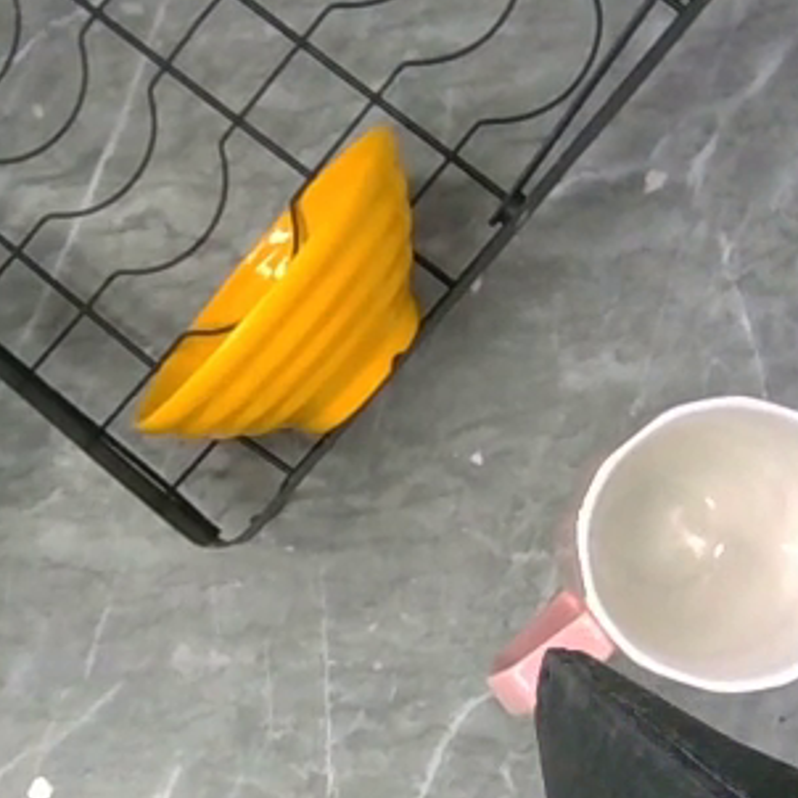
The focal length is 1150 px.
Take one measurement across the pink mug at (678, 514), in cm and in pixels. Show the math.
Physical size ≈ 7.6 cm
Edge pixels: (668, 414), (697, 684)
Size in pixels = √((697 − 668)² + (684 − 414)²) = 272 px
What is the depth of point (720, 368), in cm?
42.5
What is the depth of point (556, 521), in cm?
43.4
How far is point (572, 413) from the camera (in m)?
0.433
